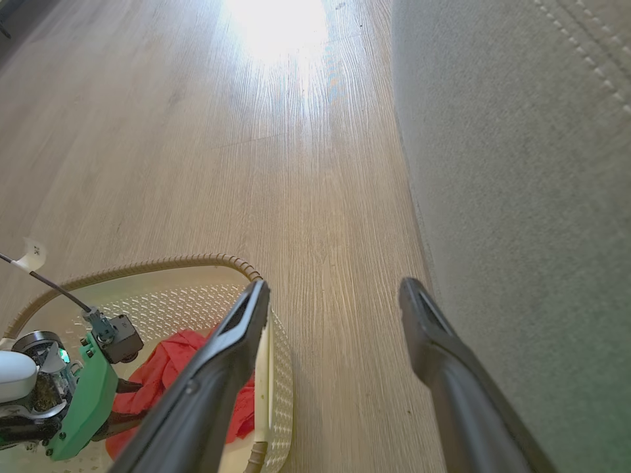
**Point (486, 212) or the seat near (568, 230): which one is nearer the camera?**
That would be the seat near (568, 230).

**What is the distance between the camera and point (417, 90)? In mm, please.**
That's 279 millimeters.

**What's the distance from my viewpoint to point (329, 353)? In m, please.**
I'd say 0.403 meters.

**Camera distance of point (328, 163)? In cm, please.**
It's 57.8 centimeters away.

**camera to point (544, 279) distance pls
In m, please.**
It's roughly 0.122 meters from the lens.

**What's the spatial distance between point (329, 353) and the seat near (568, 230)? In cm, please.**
It comes to 33.6 centimeters.

